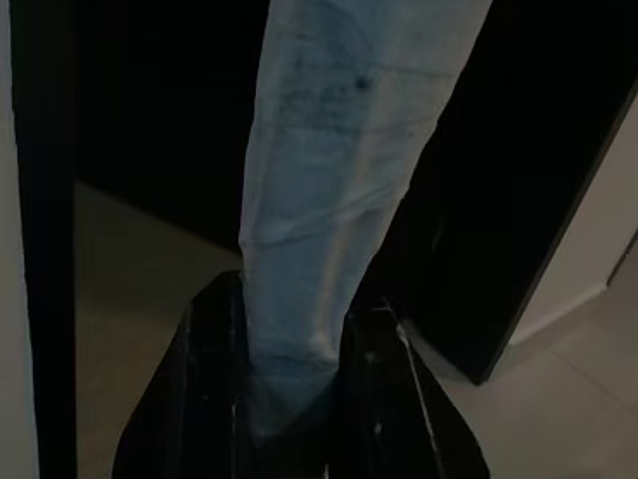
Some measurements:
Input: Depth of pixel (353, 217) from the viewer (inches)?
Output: 2.9 inches
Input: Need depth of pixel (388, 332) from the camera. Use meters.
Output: 0.085 meters
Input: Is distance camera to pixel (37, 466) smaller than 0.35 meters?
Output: no
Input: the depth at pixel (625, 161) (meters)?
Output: 1.042 meters
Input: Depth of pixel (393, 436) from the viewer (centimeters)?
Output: 7.3 centimeters
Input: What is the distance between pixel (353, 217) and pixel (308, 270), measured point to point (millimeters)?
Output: 8 millimeters
